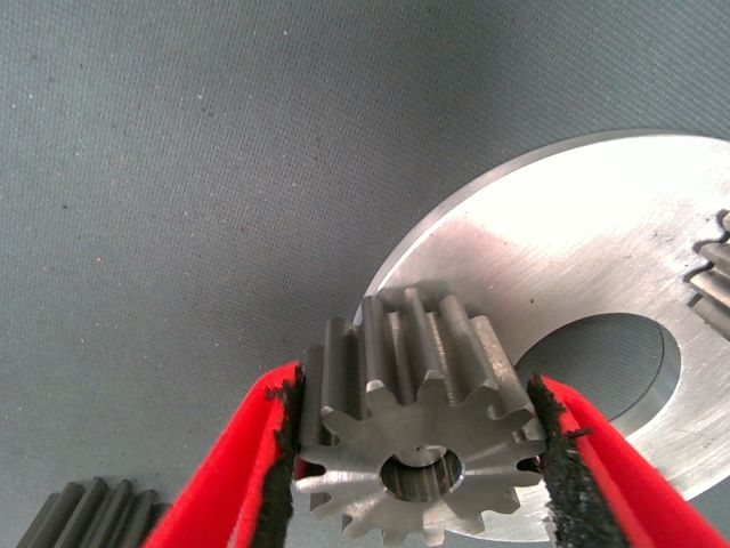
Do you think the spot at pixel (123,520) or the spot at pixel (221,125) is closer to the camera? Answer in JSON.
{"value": "spot at pixel (221,125)"}
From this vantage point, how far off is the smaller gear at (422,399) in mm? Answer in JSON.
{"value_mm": 74}
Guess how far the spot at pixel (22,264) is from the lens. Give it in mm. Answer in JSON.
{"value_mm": 102}
